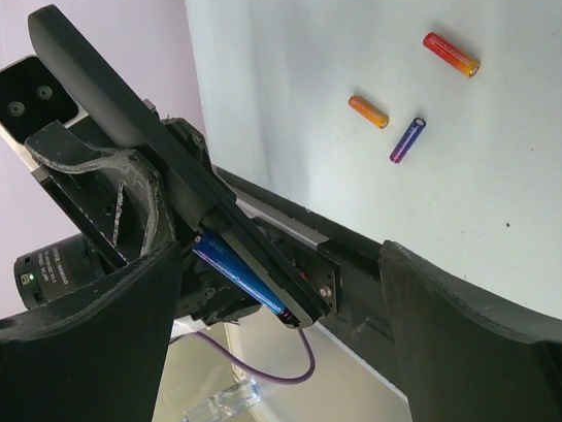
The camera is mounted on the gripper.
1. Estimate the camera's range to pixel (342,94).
I'd say 375 millimetres.
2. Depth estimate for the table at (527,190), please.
253 millimetres or so.
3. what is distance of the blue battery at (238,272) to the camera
It's about 155 millimetres away.
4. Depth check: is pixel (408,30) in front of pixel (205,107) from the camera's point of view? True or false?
true
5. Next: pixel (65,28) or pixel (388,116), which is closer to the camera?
Closer: pixel (65,28)
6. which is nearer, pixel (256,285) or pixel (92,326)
Pretty sure it's pixel (92,326).
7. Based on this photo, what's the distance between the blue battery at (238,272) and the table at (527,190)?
Close to 202 millimetres.
